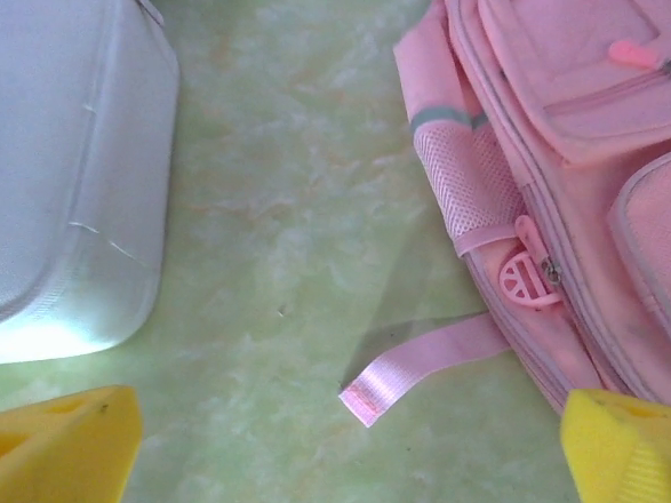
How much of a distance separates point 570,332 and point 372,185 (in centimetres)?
15.6

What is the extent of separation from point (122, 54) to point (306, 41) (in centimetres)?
15.3

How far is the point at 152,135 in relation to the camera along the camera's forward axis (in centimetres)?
29.7

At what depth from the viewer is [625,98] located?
0.249 meters

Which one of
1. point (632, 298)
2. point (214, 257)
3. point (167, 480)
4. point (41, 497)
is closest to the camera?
point (41, 497)

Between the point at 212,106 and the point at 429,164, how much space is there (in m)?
0.177

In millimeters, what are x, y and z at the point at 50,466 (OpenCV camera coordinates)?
(-43, 33, 70)

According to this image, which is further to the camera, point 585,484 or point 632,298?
point 632,298

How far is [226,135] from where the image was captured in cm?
33.7

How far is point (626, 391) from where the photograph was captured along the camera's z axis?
0.221 m

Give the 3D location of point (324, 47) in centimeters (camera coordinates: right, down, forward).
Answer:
(-0.9, -16.6, 36.2)

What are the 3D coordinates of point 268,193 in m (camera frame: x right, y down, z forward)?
(-0.048, -0.041, 0.319)

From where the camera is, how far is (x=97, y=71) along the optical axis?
25.1 centimetres

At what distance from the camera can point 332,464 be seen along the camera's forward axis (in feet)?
0.852

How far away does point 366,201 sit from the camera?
314 millimetres

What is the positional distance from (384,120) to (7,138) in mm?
235

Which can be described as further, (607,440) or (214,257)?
(214,257)

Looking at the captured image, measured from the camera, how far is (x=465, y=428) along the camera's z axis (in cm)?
26.3

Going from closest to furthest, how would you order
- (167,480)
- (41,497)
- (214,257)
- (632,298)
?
(41,497) < (632,298) < (167,480) < (214,257)

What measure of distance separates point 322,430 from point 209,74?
279 millimetres

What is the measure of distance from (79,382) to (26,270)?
10.3 cm

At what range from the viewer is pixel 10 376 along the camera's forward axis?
0.934 feet

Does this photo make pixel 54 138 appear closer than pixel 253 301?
Yes
